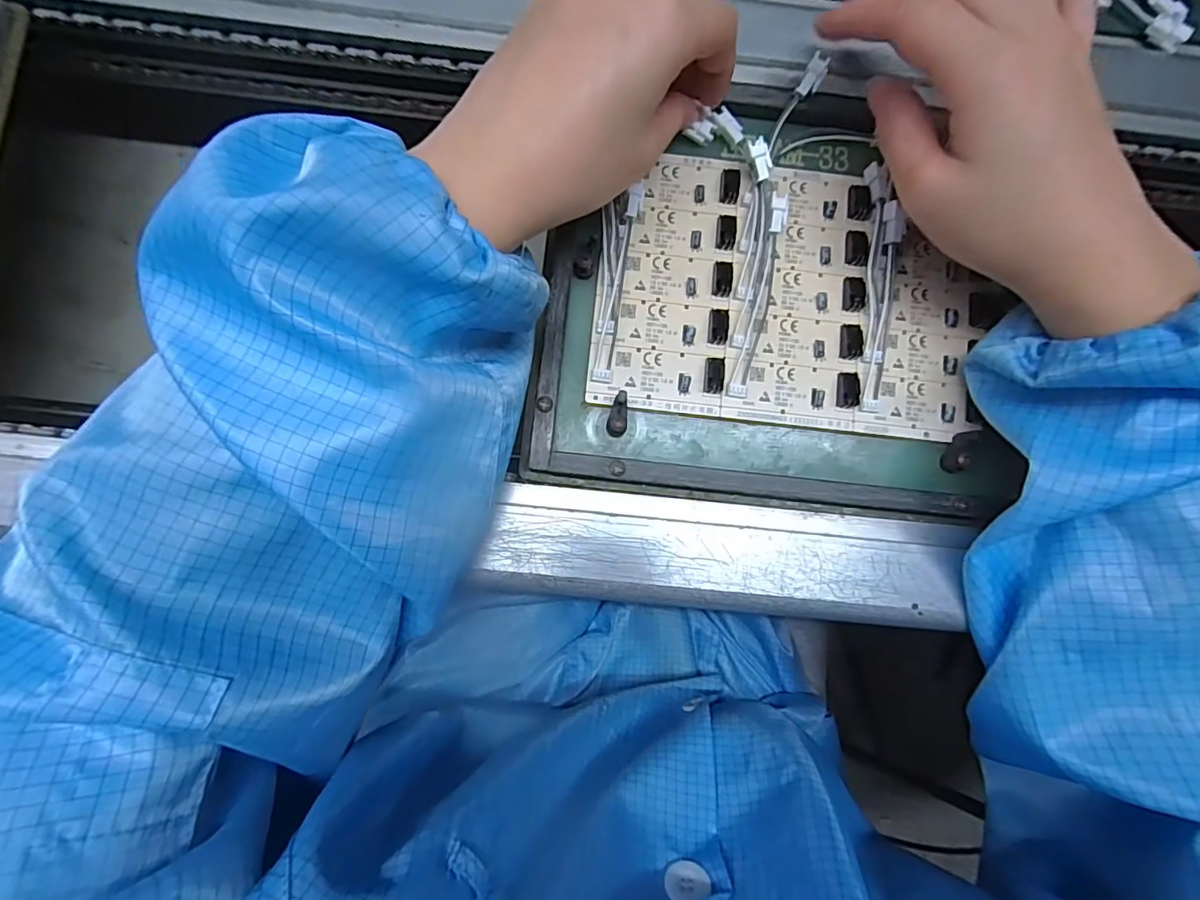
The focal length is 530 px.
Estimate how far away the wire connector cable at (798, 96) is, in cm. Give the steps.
Endpoints: (827, 52), (770, 155)
Physical size ≈ 5.8 cm
Size in the image = √((827 − 770)² + (155 − 52)²) = 118 px
Distance = focal length × physical size / size in the image = 530 × 5.8 / 118 = 26.1 cm
